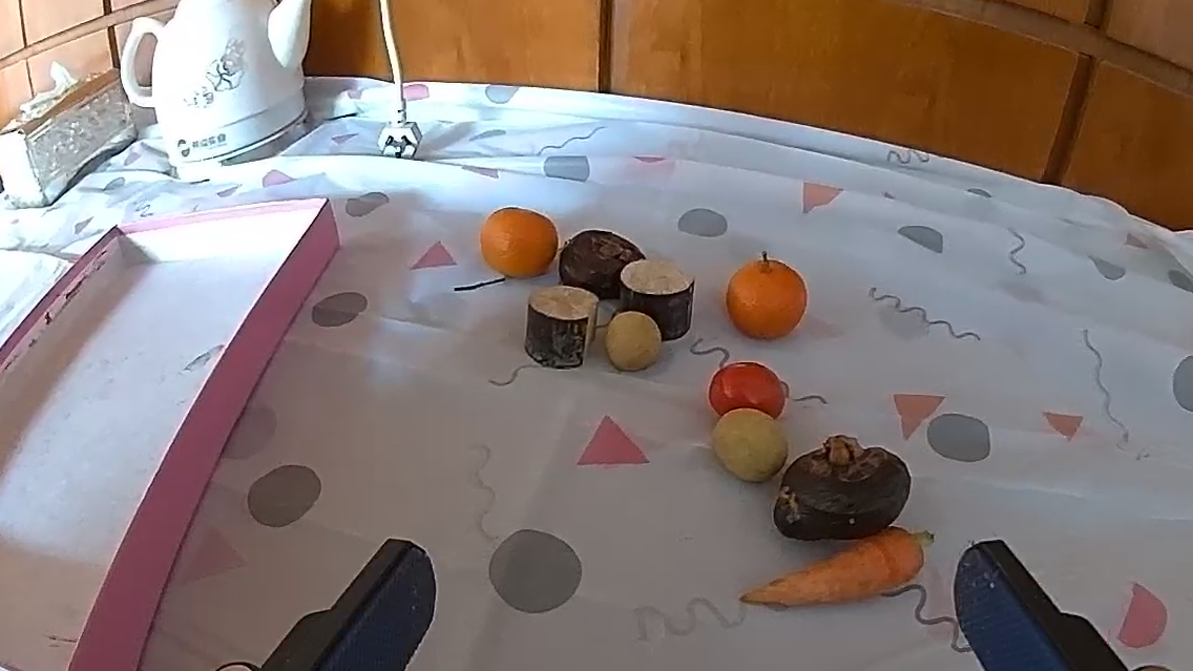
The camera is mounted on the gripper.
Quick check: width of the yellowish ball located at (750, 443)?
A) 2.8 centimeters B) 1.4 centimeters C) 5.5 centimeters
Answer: A)
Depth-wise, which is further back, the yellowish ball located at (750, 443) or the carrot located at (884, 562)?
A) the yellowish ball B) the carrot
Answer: A)
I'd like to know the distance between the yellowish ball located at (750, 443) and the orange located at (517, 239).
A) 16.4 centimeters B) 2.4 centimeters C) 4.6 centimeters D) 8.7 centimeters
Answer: A)
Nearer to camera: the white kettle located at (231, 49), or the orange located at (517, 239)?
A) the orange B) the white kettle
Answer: A)
